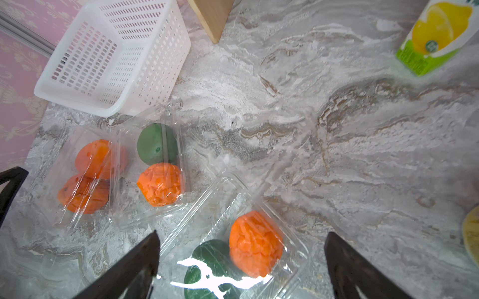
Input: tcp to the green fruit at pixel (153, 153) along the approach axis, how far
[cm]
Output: Around 17.7cm to go.
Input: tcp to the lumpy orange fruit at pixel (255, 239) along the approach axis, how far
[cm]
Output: Around 6.2cm to go.
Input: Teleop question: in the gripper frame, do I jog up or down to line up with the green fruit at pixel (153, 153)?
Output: The gripper should go down.
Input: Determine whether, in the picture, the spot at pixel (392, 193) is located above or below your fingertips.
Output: In the picture, the spot at pixel (392, 193) is above the fingertips.
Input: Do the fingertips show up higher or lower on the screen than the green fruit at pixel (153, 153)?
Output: In the image, the fingertips appear lower than the green fruit at pixel (153, 153).
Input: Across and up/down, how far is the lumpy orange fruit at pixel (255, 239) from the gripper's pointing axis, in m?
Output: Shift 0.016m to the right and 0.081m down.
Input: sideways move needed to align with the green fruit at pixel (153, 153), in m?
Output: About 0.142m to the left, I think.
